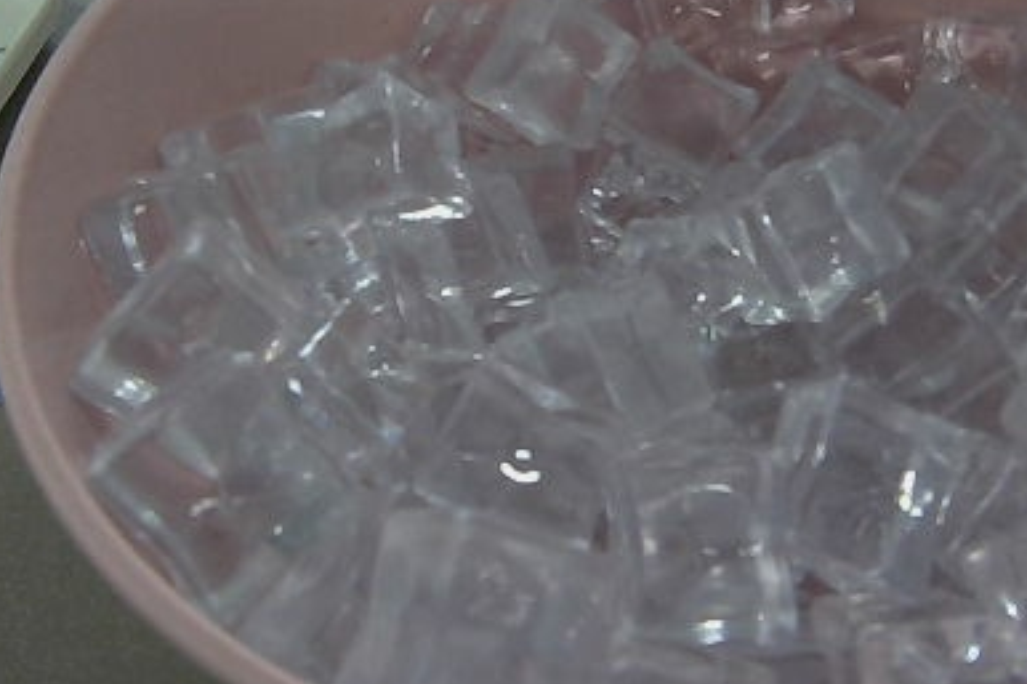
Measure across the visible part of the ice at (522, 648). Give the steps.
True size ≈ 2.9 cm
Endpoints: (368, 602), (607, 674)
Size in pixels = √((607 − 368)² + (674 − 602)²) = 250 px
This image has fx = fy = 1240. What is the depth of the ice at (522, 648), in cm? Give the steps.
Distance = focal length × true size ÷ size in pixels = 1240 × 2.9 ÷ 250 = 14.4 cm
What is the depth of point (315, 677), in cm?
15.2
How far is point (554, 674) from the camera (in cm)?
13.8
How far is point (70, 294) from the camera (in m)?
0.182
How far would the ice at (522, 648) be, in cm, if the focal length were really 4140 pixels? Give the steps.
Distance = focal length × true size ÷ size in pixels = 4140 × 2.9 ÷ 250 = 48.0 cm
